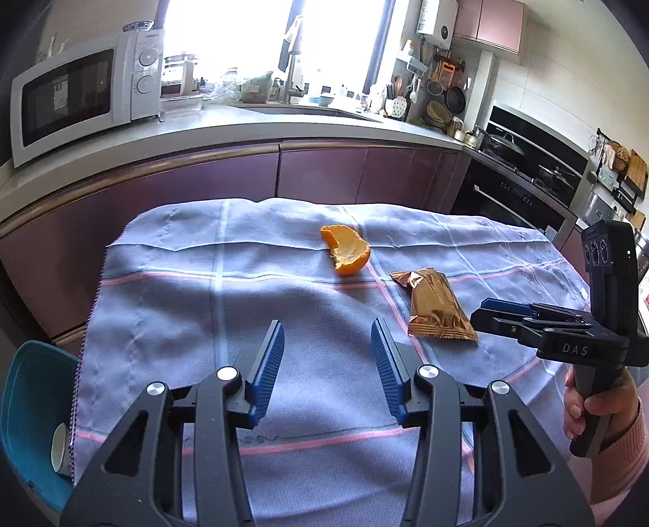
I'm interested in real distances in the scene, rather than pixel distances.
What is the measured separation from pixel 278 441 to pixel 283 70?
4.515 feet

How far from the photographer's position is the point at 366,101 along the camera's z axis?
142.0 cm

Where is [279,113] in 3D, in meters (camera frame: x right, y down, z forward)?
(-0.206, -0.634, 0.921)

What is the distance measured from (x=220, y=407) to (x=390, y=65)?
6.184ft

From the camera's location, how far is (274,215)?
293mm

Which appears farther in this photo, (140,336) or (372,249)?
(372,249)

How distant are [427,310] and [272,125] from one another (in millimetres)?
485

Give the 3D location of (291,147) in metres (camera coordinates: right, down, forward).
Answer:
(-0.087, -0.277, 0.559)

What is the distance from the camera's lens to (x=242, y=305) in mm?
186

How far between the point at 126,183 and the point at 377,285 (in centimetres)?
45.6

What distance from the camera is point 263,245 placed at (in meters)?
0.252

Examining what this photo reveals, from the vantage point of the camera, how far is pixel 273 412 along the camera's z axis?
0.135 meters

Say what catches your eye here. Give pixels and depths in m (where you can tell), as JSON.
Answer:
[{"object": "orange peel", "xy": [346, 253], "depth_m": 0.263}, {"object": "teal bin", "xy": [29, 405]}, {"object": "paper cup", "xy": [61, 450]}, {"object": "cloth", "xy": [170, 308], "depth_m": 0.172}]

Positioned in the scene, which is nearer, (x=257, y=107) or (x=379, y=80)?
(x=257, y=107)

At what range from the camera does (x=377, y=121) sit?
3.291 ft

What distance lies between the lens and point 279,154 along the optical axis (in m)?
0.551

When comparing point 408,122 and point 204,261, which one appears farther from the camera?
point 408,122

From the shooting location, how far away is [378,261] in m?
0.289
